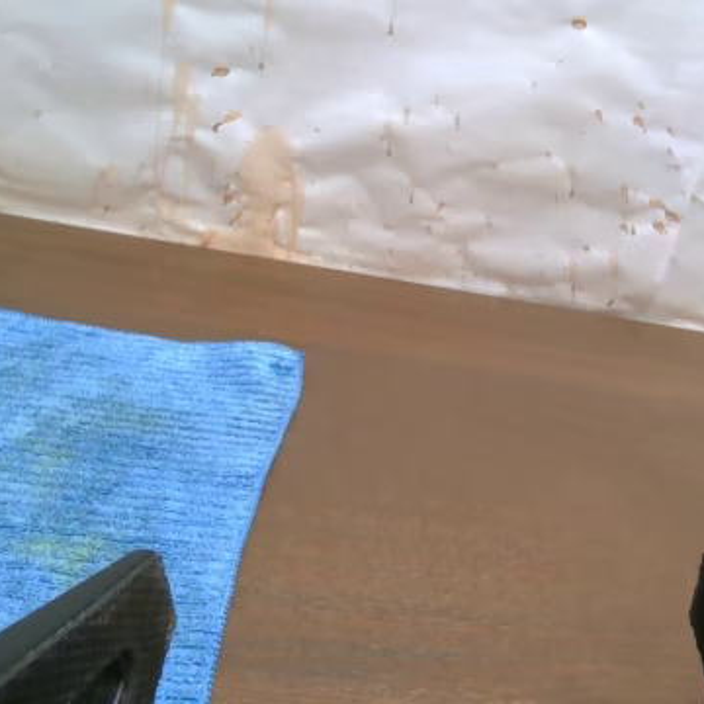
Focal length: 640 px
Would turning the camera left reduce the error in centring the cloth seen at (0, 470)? Yes
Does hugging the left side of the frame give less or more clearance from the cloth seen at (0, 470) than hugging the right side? Less
